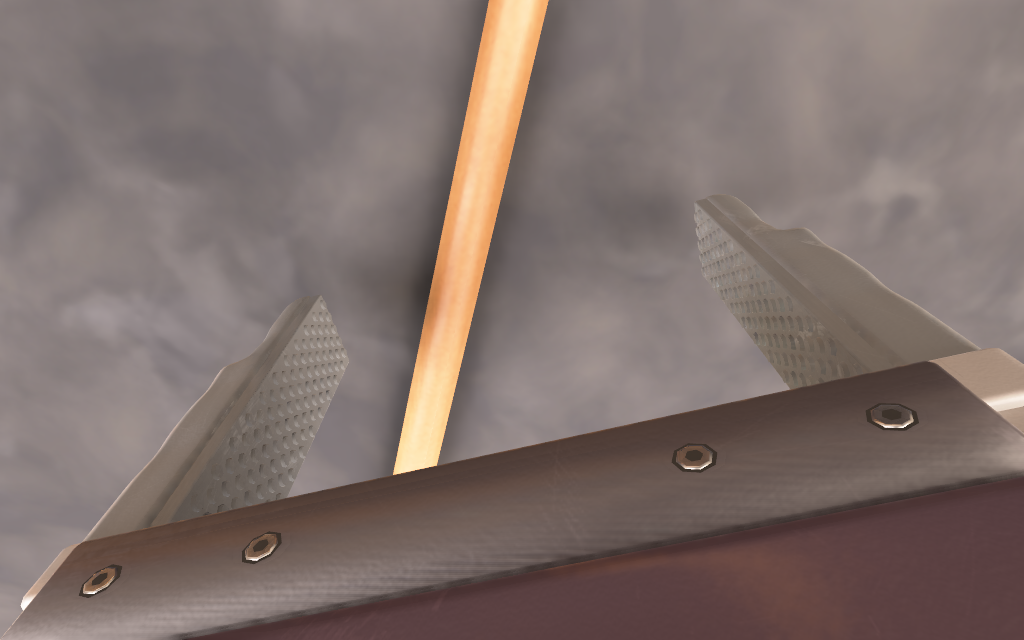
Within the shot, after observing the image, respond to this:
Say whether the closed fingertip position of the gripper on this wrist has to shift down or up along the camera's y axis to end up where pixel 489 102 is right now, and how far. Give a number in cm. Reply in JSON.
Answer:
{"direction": "up", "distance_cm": 4.8}

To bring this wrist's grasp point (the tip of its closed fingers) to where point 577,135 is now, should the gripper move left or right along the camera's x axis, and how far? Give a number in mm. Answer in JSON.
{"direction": "right", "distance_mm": 20}

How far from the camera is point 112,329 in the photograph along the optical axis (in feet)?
0.699

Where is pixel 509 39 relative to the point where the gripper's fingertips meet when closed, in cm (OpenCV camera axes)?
(-0.1, -6.2, -2.5)

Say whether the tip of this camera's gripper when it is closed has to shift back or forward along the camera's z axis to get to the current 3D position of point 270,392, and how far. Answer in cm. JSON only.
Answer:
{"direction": "back", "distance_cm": 4.2}

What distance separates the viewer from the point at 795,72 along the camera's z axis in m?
0.179

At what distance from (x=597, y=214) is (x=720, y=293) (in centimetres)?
5.0

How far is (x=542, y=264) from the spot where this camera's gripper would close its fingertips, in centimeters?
2.3

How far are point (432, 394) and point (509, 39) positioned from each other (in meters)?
0.112

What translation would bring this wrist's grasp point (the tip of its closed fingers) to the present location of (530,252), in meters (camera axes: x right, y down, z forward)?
(0.006, -0.012, 0.017)

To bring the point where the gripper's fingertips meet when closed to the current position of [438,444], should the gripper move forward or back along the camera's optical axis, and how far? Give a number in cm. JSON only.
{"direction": "forward", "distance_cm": 3.6}

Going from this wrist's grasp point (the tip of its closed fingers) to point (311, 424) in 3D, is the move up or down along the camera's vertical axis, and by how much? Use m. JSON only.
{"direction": "down", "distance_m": 0.037}

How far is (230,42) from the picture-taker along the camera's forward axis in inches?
6.83

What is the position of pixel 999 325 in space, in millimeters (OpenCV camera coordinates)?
(170, 2, 218)

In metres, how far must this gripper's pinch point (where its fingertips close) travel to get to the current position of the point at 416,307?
0.042

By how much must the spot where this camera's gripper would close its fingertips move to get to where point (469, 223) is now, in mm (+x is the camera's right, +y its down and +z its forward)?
(-12, -18, -3)

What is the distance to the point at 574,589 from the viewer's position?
0.181 ft

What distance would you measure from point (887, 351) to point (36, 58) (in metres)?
0.220

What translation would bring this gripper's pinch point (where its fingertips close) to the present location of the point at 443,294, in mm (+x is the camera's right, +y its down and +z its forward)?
(-21, 3, 7)

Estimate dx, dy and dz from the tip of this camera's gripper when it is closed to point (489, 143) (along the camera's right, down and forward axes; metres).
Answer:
(-0.006, -0.038, -0.014)
